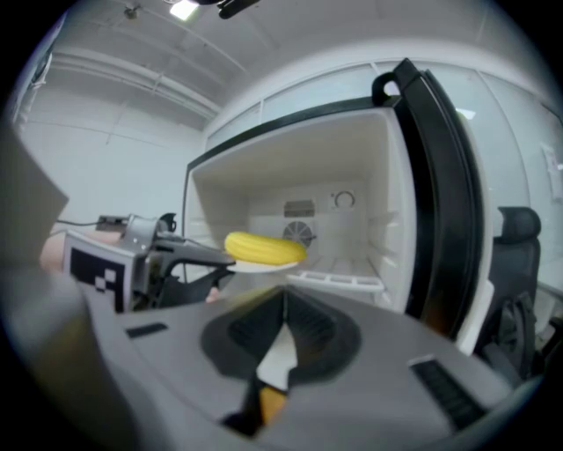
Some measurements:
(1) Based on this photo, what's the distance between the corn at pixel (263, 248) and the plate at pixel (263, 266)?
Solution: 30 mm.
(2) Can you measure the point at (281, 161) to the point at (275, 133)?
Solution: 66 mm.
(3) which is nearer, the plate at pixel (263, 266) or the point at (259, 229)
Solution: The plate at pixel (263, 266).
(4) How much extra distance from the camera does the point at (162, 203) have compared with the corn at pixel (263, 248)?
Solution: 1102 mm.
